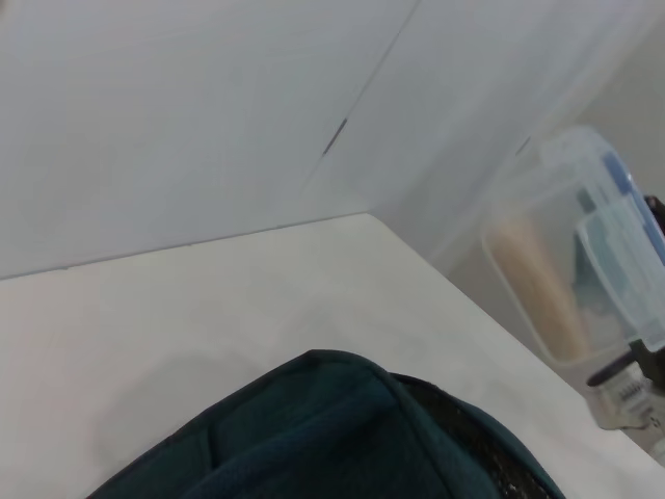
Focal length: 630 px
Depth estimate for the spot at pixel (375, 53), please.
58.6 centimeters
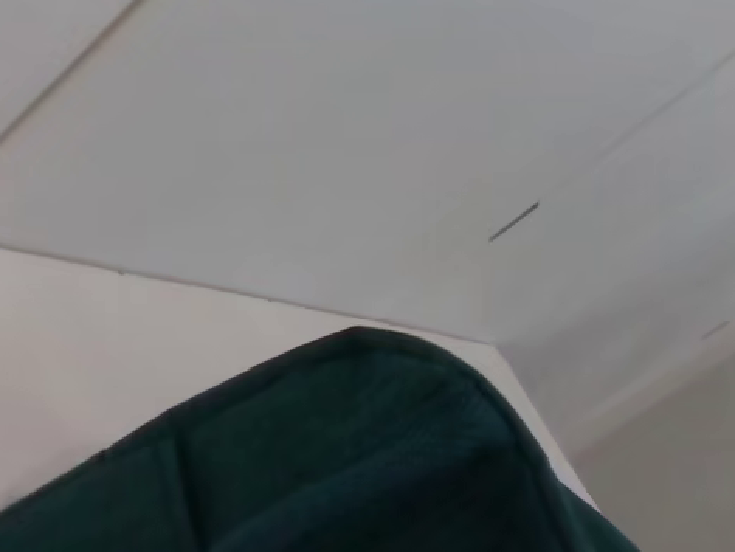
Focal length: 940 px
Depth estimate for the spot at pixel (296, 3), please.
37.2 centimeters
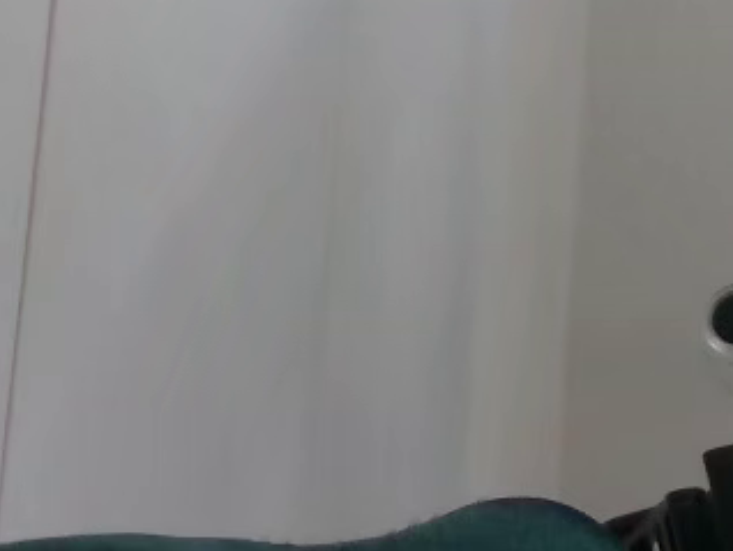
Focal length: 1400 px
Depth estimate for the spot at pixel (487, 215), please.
139.0 centimeters
